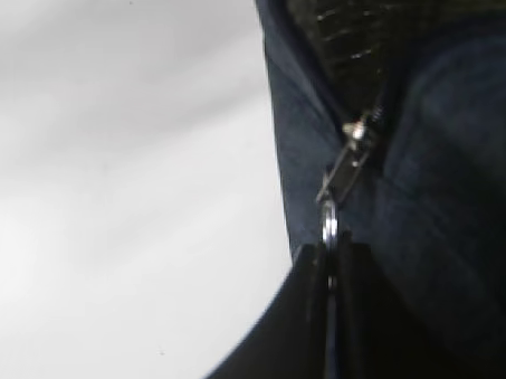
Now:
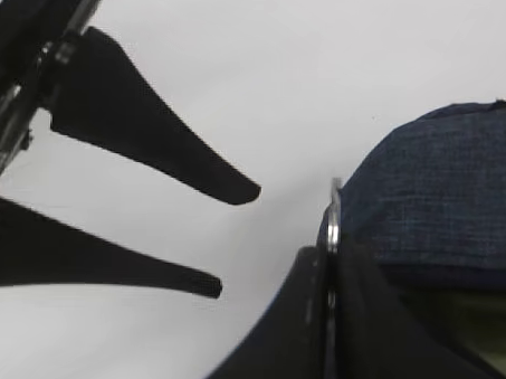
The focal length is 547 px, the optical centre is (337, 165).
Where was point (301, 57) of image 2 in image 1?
out of view
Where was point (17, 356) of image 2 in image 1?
out of view
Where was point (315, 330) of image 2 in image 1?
on the gripper
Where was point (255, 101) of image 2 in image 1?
out of view
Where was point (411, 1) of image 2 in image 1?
out of view
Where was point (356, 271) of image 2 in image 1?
on the gripper
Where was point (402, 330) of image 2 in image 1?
on the gripper
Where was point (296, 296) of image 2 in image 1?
on the gripper
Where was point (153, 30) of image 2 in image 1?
out of view
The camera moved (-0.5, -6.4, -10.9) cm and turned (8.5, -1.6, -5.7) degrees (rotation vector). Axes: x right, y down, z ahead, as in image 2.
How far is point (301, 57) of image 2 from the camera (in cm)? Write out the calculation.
In image 1: out of view, so can't triangulate
Depth ~ 48.7 cm
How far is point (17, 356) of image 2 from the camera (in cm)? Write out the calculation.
In image 1: out of view, so can't triangulate
Depth ~ 31.5 cm
